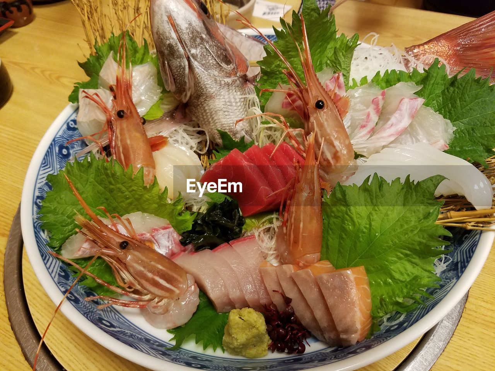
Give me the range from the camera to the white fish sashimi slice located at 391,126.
Around 0.268 m.

